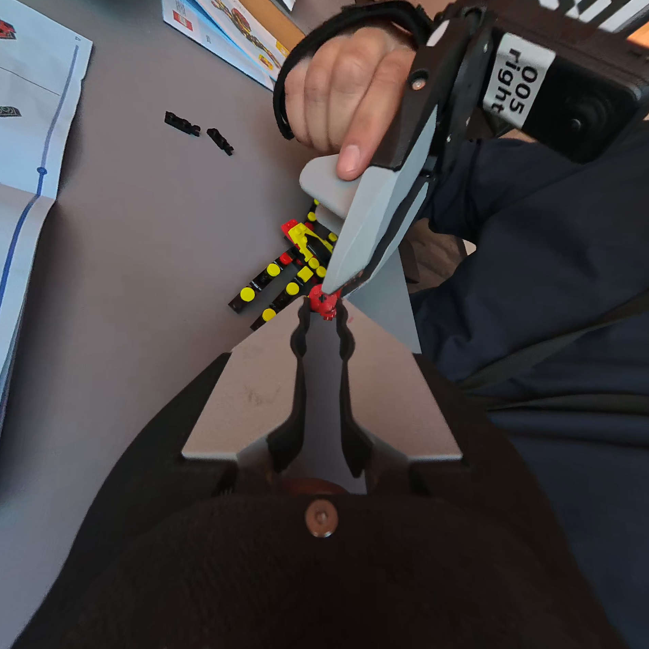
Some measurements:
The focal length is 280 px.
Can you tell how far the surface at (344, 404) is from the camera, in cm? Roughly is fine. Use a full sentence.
The surface at (344, 404) appears at a camera distance of 8 cm.
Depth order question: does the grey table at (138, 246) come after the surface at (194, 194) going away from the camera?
No.
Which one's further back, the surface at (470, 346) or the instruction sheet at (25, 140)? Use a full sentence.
As for the surface at (470, 346) and the instruction sheet at (25, 140), the farther away is the surface at (470, 346).
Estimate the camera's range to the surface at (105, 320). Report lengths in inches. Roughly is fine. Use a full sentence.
The range from the camera to the surface at (105, 320) is 5 in.
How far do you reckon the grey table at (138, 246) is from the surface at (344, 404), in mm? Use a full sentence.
The Euclidean distance from the grey table at (138, 246) to the surface at (344, 404) measures 138 mm.
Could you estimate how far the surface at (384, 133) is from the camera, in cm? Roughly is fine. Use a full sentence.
The surface at (384, 133) appears at a camera distance of 14 cm.
